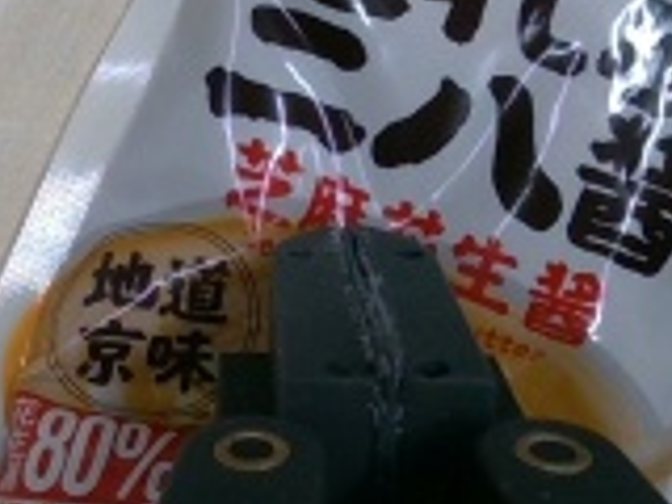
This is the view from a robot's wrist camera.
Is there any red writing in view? yes, red Chinese characters
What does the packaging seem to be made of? shiny plastic film
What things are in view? a sauce packet, a dark gripper, a pale surface
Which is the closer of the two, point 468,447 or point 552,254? Point 468,447
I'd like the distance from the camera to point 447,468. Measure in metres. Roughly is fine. 0.07m
